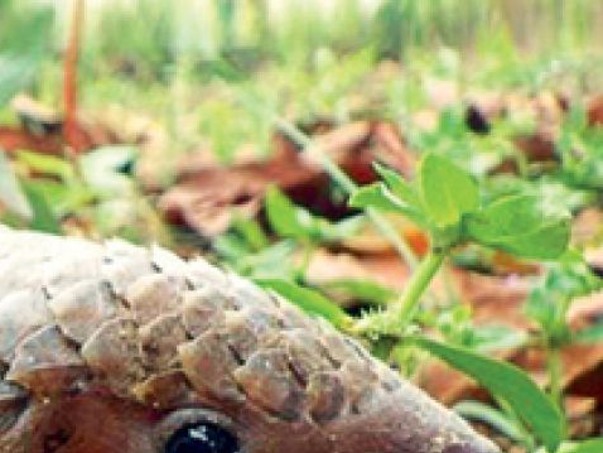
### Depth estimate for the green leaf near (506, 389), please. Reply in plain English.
I'd estimate 418 millimeters.

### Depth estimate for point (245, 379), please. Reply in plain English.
I'd estimate 350 millimeters.

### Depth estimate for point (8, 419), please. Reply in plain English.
I'd estimate 354 millimeters.

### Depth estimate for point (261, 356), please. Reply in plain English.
I'd estimate 351 millimeters.

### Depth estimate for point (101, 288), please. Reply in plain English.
I'd estimate 358 millimeters.

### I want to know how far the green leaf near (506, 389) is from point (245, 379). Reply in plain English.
~84 millimeters

